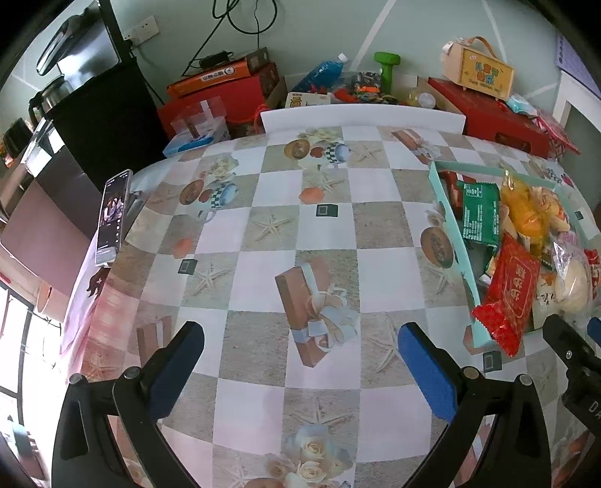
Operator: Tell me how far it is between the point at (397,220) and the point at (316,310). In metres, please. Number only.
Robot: 0.135
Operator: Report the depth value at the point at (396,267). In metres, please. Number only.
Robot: 0.211
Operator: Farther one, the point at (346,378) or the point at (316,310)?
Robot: point at (316,310)
